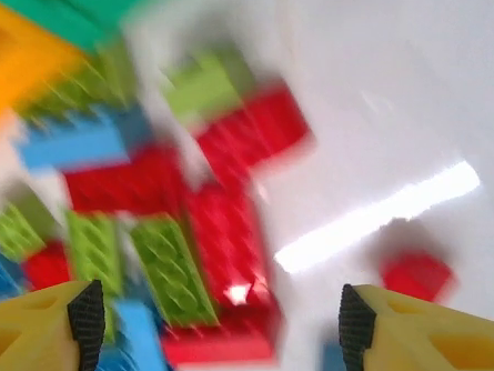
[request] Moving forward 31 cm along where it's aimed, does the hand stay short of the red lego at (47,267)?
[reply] no
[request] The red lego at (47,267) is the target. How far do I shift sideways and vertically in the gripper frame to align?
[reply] left: 10.9 cm, down: 11.7 cm
